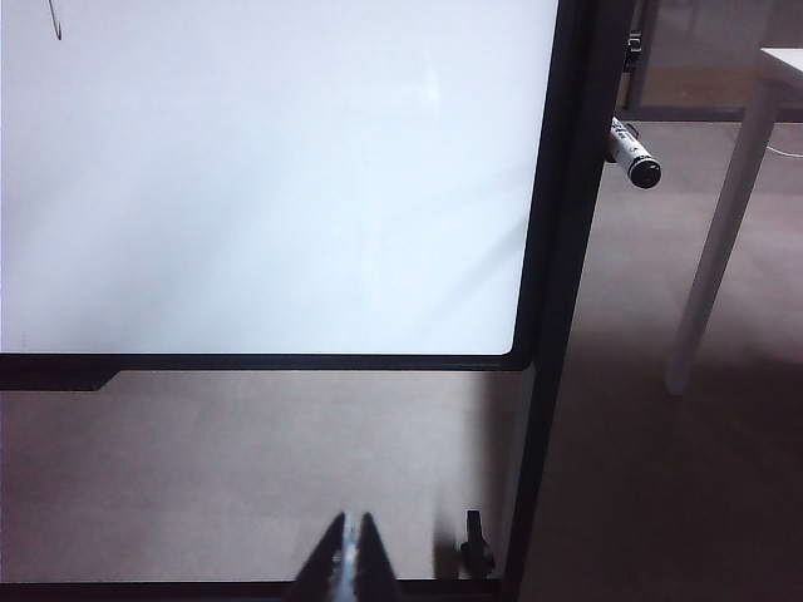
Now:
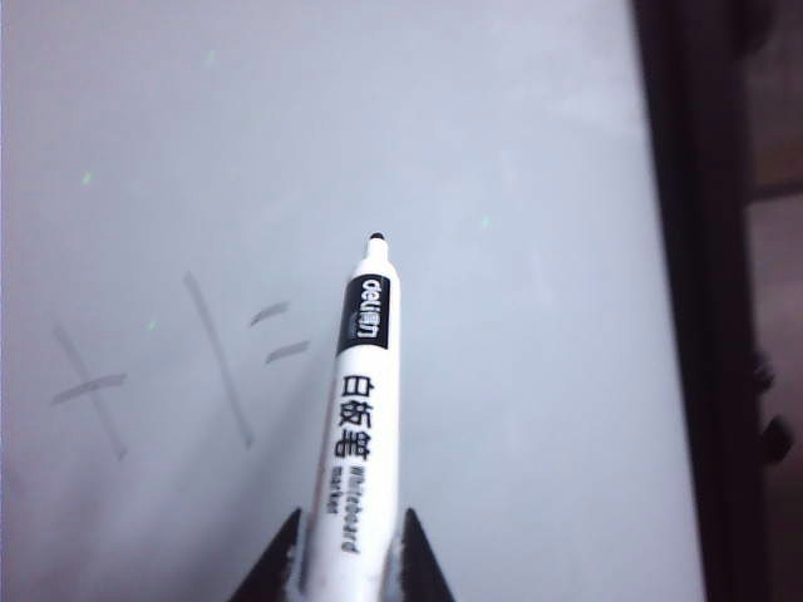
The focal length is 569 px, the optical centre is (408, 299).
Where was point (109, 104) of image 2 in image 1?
out of view
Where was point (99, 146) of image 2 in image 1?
out of view
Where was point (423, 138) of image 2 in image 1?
out of view
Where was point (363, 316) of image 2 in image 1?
out of view
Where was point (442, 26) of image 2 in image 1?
out of view
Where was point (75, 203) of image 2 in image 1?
out of view
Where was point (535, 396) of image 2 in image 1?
[406, 30]
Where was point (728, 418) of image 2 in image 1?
[589, 84]
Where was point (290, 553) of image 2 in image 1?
on the gripper
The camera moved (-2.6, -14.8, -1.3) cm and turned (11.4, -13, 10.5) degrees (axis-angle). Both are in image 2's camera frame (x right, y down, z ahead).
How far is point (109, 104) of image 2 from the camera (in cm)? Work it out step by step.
Same point in image 1: out of view, so can't triangulate
Depth ~ 29.9 cm
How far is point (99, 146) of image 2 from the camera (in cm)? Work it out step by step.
Same point in image 1: out of view, so can't triangulate
Depth ~ 31.1 cm
